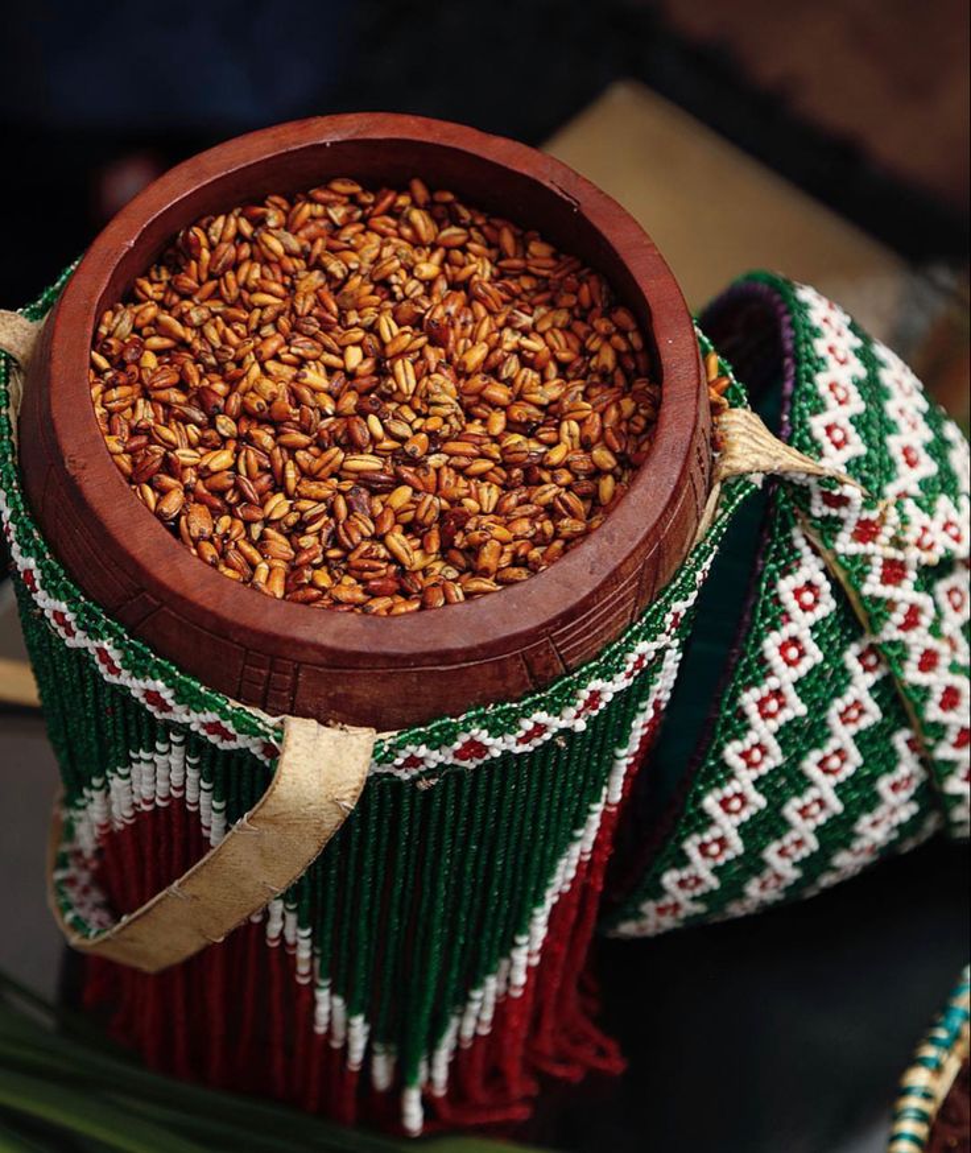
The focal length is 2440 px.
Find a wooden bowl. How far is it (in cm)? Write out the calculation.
Pixel: (358, 641)
Opposite edges: (25, 478), (706, 425)
Size in the image = √((706 - 25)² + (478 - 425)²) = 683 px
True size ≈ 12.8 cm
Depth = focal length · true size / size in the image = 2440 · 12.8 / 683 = 45.7 cm
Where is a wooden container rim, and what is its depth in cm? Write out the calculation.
Pixel: (326, 625)
Opposite edges: (52, 414), (695, 425)
Size in the image = √((695 - 52)² + (425 - 414)²) = 643 px
True size ≈ 12.0 cm
Depth = focal length · true size / size in the image = 2440 · 12.0 / 643 = 45.5 cm
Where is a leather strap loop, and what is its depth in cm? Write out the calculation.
Pixel: (240, 852)
Opposite edges: (95, 955), (375, 736)
Size in the image = √((375 - 95)² + (955 - 736)²) = 355 px
True size ≈ 6.6 cm
Depth = focal length · true size / size in the image = 2440 · 6.6 / 355 = 45.4 cm
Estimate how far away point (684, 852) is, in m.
0.548
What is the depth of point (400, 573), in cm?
46.4
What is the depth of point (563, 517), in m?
0.471
